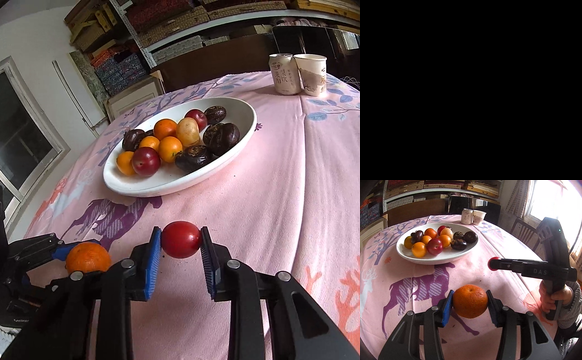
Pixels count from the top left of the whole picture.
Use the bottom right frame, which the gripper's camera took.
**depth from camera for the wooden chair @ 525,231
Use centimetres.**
69.3

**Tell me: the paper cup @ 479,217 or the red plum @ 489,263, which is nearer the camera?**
red plum

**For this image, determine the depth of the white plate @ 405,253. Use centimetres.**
17.5

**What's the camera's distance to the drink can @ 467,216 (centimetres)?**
39.0

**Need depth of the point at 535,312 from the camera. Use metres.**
0.134

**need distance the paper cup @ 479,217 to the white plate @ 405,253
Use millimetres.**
403

